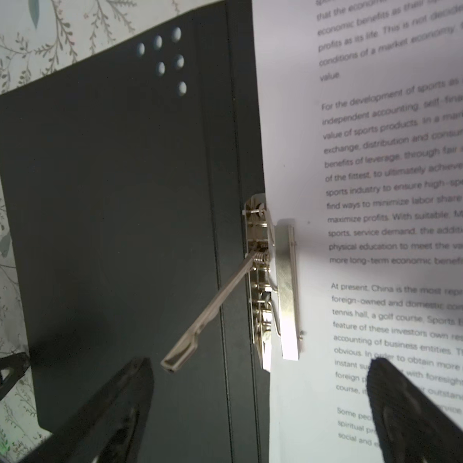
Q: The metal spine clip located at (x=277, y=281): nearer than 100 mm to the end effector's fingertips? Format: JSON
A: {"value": true}
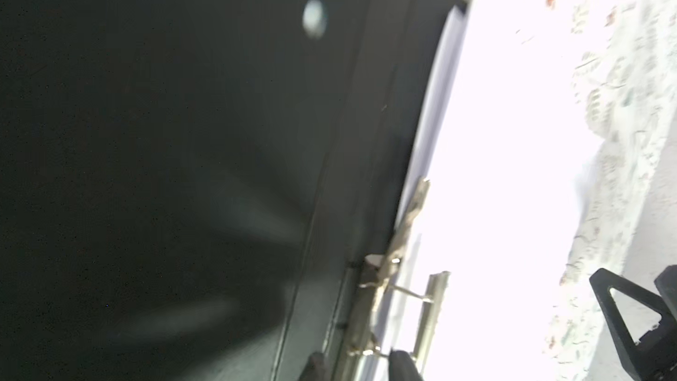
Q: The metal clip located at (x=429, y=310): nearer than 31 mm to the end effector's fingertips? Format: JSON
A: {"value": false}
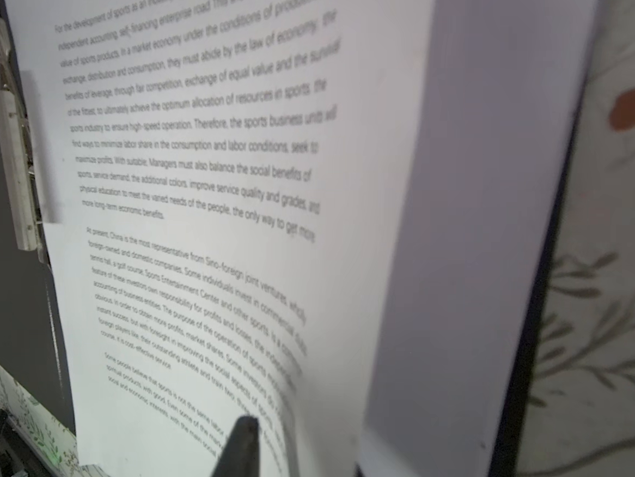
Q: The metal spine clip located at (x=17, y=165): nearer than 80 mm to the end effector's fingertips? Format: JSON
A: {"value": false}
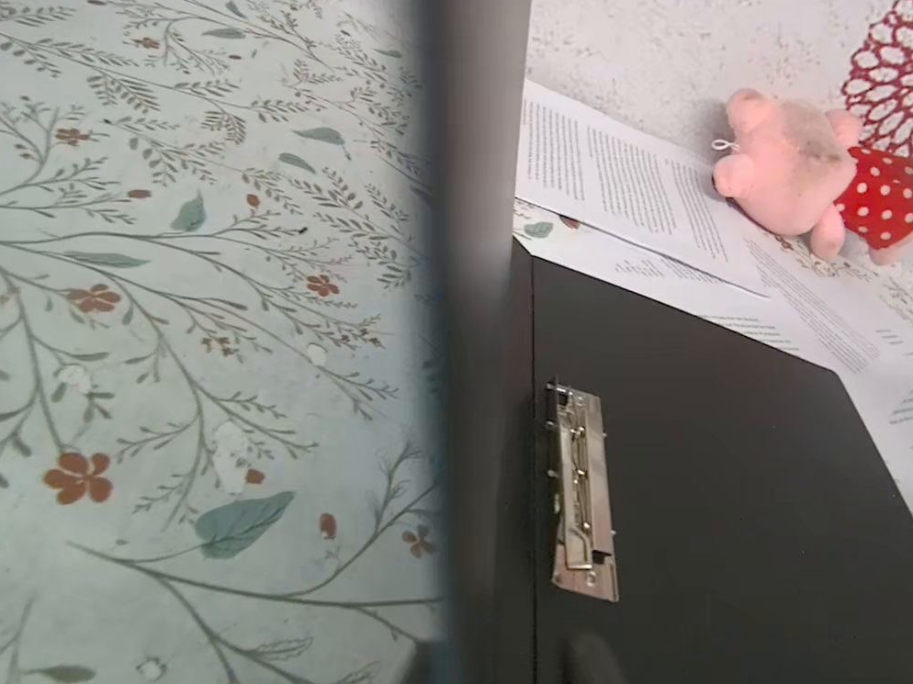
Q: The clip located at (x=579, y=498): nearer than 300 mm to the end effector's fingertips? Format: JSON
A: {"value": true}
